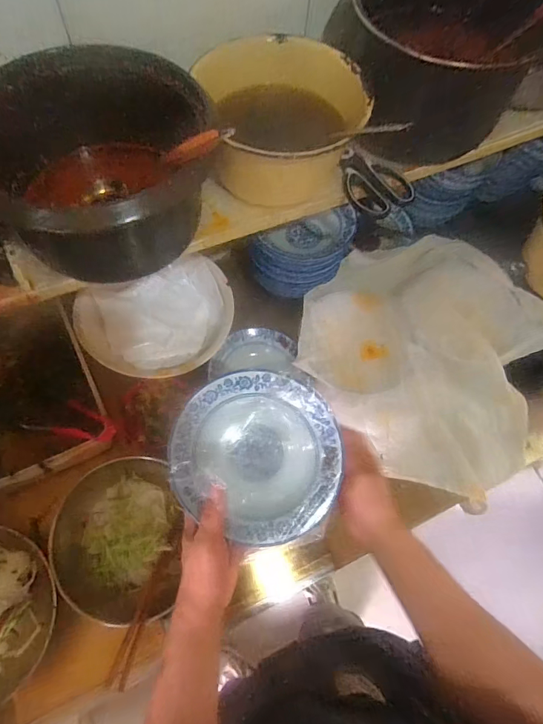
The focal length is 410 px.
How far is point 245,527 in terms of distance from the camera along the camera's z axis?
1.297ft

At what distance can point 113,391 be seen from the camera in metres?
0.65

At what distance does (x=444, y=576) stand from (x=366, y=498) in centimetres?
10.2

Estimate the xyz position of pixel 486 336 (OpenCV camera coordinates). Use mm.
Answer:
(356, -38, 723)

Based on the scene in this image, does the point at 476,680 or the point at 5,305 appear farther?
the point at 5,305

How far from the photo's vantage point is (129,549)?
546mm

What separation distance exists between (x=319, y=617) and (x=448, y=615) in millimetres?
552

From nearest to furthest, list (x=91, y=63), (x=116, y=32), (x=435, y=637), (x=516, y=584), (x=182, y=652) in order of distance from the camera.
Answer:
(x=182, y=652) < (x=435, y=637) < (x=91, y=63) < (x=116, y=32) < (x=516, y=584)

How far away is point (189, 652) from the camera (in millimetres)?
336

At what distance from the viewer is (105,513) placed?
58.0cm

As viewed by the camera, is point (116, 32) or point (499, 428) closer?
point (116, 32)

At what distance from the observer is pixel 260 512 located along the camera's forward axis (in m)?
0.41

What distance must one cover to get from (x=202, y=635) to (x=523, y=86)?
0.77m

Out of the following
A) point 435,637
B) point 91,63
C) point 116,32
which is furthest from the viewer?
point 116,32

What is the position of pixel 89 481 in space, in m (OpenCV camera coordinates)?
(-0.271, 0.180, 0.584)

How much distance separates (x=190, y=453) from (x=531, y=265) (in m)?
0.68

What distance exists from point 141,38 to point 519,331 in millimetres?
701

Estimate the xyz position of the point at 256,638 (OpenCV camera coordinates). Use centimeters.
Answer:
(-4.8, 84.6, 120.1)

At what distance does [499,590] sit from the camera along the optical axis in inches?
55.05

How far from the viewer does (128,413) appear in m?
0.65

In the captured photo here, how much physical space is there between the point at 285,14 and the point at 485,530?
1.55 metres

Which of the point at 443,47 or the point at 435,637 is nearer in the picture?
the point at 435,637

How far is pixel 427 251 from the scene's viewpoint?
0.81 meters
